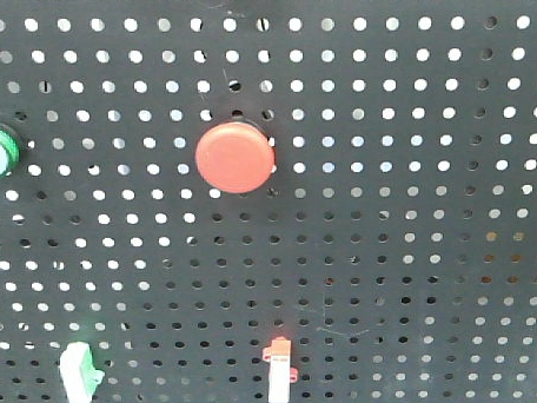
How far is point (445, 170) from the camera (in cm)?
31.7
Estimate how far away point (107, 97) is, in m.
0.297
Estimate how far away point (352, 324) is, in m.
0.367
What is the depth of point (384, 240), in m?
0.339
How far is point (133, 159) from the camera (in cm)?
31.2
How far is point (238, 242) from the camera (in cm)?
33.7
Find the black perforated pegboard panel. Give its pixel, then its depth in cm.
(445, 79), 29.4 cm
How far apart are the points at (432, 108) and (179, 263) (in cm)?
17.2
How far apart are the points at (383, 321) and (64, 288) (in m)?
0.196
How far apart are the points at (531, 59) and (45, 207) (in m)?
0.275
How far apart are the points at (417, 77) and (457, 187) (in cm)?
6.9
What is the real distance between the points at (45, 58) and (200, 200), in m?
0.107
